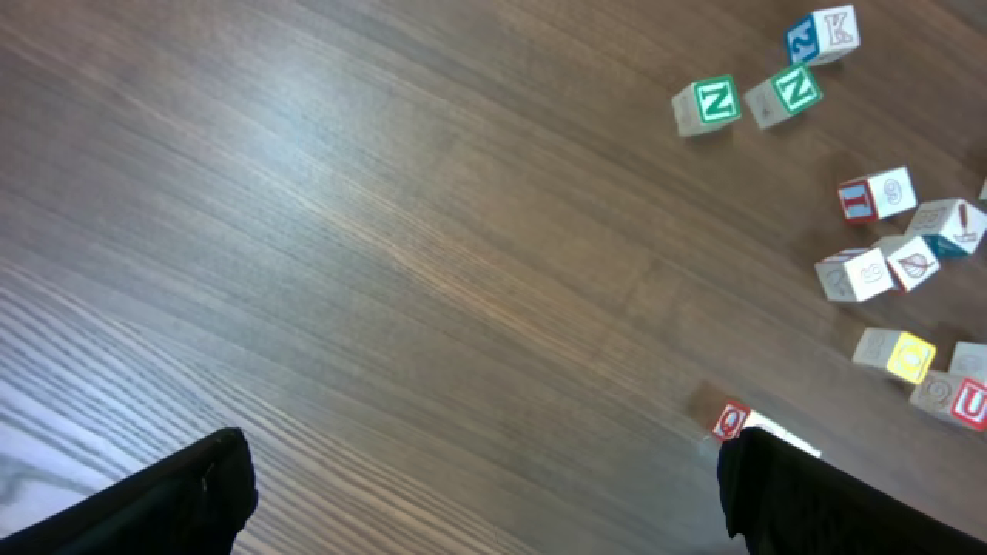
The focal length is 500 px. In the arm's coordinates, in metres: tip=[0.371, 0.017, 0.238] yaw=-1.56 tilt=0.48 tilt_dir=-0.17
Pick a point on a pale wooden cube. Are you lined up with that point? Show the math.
Pale wooden cube: pixel (855, 275)
Going straight down, the gripper lands at: (457, 333)
Error right in the picture ≈ 0.272 m
Error up in the picture ≈ 0.042 m
Picture right, in the arm's axes = (cos(yaw), sin(yaw)) = (cos(-1.56), sin(-1.56)) = (0.011, -1.000)
Picture up, in the arm's axes = (-sin(yaw), cos(yaw)) = (1.000, 0.011)
Move = error right * picture right + error up * picture up = 0.272 * (0.011, -1.000) + 0.042 * (1.000, 0.011) = (0.045, -0.272) m
Goal = tip + move = (0.371, 0.017) + (0.045, -0.272) = (0.416, -0.255) m
Distance to move = sqrt(0.045^2 + (-0.272)^2) = 0.276 m
Lined up (within 0.02 m)? 0.276 >= 0.02, so no
